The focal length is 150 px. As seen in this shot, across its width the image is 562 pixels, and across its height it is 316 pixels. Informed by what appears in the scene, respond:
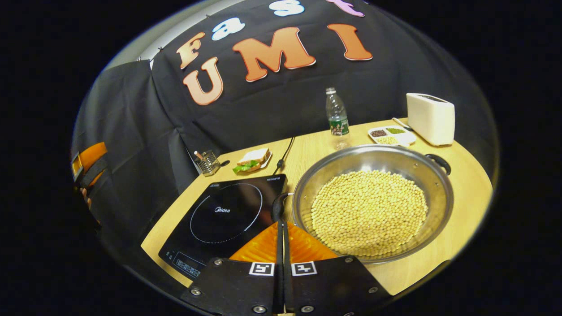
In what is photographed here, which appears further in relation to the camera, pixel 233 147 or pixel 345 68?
pixel 233 147

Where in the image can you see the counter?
(459,207)

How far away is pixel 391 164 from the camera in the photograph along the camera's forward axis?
0.24m

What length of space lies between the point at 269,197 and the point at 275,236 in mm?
173

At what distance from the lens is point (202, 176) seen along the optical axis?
618mm

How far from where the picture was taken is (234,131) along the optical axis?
2.661 ft

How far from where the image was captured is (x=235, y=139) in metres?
0.84

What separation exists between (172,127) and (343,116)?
0.99 meters

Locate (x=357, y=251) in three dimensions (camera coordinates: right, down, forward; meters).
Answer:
(0.107, 0.147, 0.138)

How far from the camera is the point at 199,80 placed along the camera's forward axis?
0.63 m

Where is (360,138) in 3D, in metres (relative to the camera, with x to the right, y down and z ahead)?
(0.294, -0.083, 0.473)

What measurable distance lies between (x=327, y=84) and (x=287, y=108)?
0.25 metres

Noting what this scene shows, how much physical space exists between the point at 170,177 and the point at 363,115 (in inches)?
46.48

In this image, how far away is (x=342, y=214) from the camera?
21.0 cm

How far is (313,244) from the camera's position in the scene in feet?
0.31

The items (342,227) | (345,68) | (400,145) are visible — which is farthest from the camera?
(345,68)

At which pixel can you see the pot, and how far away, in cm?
[372, 204], 20.2 cm

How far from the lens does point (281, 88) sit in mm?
629

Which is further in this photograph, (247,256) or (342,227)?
(342,227)
